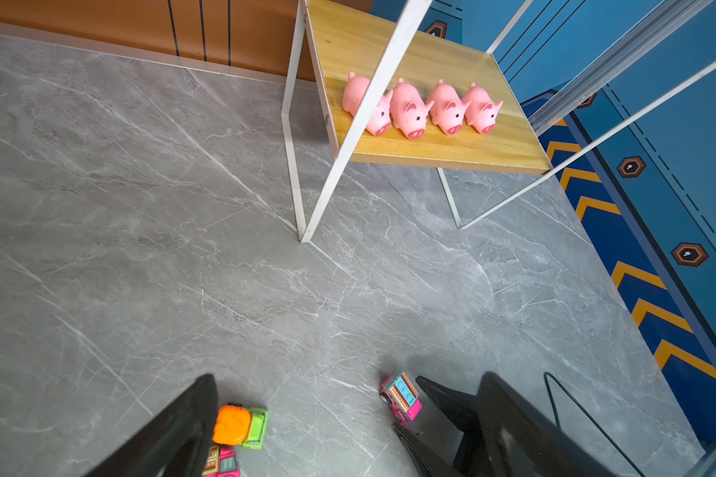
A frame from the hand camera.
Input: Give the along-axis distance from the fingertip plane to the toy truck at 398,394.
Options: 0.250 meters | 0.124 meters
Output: 0.124 meters
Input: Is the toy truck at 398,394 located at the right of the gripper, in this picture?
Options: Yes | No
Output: Yes
